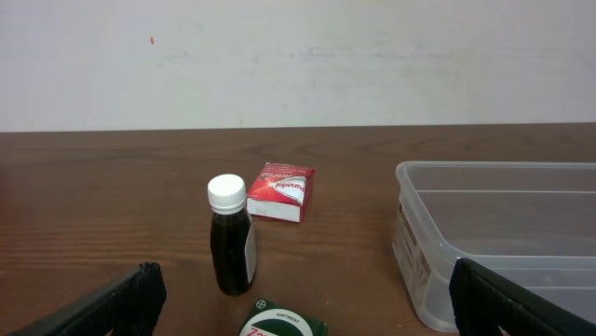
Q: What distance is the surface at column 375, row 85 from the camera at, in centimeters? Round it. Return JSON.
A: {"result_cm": 59}
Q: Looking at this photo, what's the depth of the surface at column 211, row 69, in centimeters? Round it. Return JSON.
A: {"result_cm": 55}
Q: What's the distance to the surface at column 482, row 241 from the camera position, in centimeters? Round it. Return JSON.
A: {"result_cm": 34}
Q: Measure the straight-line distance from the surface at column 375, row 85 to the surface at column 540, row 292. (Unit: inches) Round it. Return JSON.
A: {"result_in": 18}
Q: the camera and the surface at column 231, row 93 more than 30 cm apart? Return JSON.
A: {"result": true}
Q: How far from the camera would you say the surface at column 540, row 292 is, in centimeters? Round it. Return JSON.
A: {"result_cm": 21}
